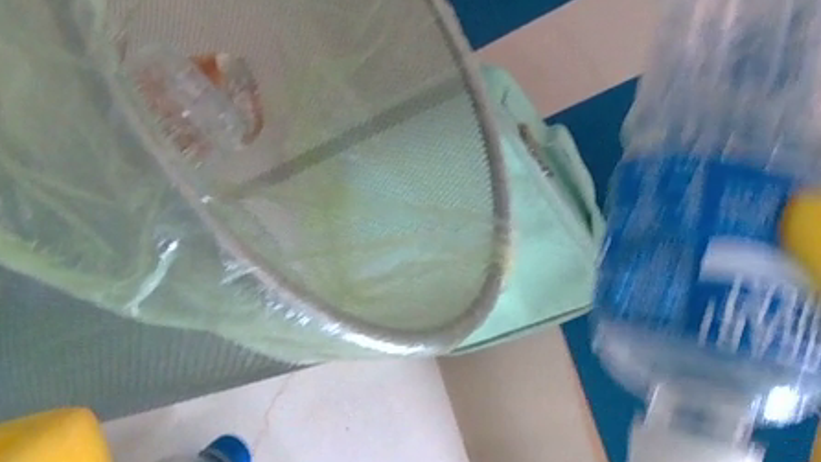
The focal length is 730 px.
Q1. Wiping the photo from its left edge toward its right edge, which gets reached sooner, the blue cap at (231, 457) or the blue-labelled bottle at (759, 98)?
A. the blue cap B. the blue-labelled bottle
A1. A.

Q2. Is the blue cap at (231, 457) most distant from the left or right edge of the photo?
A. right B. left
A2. A.

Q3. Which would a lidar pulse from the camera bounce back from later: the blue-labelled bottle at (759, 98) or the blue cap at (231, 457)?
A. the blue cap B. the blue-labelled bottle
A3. A.

